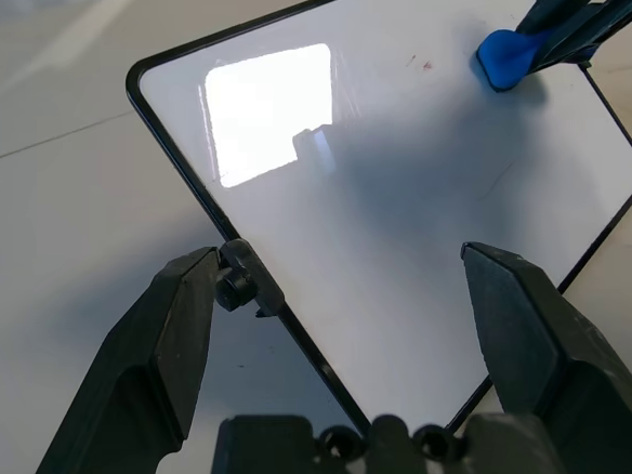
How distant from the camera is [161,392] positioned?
77mm

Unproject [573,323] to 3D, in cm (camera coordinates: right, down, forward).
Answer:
(4.9, 1.6, 8.1)

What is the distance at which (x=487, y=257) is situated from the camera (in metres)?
0.107

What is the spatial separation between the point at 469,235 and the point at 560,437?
158 mm

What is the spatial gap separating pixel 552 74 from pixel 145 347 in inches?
12.23

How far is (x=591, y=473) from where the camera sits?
0.238 ft

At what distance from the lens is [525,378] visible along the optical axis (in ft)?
0.280

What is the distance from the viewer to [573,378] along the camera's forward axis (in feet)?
0.243

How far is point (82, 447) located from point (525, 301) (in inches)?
3.28

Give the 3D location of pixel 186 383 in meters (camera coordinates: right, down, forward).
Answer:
(-0.028, 0.031, 0.090)

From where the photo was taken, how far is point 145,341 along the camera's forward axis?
77 mm

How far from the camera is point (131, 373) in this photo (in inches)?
2.86

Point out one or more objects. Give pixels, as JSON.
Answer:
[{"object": "side knob", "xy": [236, 282]}]

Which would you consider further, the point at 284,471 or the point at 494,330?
the point at 494,330

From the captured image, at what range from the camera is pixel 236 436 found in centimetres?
6.0

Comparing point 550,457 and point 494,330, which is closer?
point 550,457

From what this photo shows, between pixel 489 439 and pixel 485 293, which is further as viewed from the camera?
pixel 485 293
